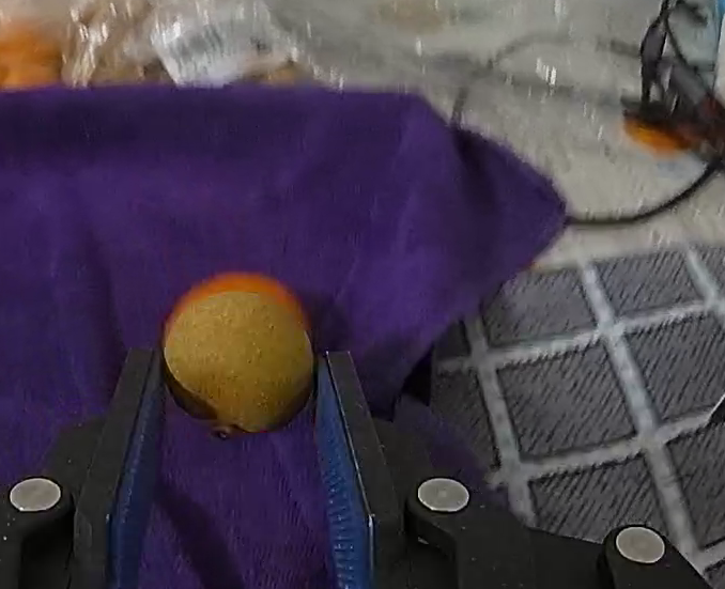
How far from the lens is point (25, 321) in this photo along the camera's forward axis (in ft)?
0.66

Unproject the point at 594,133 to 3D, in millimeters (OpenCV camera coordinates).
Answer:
(105, -68, 276)

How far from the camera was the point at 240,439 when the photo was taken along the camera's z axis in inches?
6.93

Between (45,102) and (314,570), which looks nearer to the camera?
(314,570)

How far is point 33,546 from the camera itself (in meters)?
0.07

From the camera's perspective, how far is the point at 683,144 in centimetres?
27.5

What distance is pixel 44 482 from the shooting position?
0.07 metres

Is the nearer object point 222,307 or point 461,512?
point 461,512

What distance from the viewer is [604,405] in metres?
0.19

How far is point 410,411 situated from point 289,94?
0.14 metres

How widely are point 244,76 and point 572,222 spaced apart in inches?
5.71

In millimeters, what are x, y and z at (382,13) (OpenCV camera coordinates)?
(13, -133, 296)

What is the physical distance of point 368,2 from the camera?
29.4cm

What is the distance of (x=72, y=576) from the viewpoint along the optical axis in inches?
2.57

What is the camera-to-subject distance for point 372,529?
0.253 feet

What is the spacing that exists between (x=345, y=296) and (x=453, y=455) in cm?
7.3

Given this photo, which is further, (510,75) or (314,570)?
(510,75)

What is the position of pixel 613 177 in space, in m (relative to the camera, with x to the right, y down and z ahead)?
(0.105, -0.044, 0.257)

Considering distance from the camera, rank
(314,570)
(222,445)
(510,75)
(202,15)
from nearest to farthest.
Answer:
1. (314,570)
2. (222,445)
3. (202,15)
4. (510,75)

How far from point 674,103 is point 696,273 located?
0.364ft

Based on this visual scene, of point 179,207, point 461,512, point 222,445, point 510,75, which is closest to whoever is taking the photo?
point 461,512

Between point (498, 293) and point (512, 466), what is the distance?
62 mm

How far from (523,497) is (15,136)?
0.786ft
